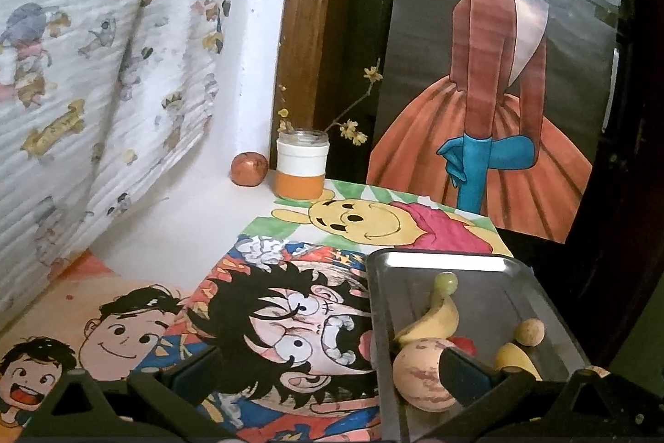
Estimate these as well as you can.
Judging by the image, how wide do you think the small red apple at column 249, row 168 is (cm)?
6.6 centimeters
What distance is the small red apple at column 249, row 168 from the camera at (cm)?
55.1 centimeters
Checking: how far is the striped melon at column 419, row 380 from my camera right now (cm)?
19.9 centimeters
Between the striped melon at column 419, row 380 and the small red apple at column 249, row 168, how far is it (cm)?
46.6 centimeters
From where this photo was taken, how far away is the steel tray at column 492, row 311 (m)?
0.322 meters
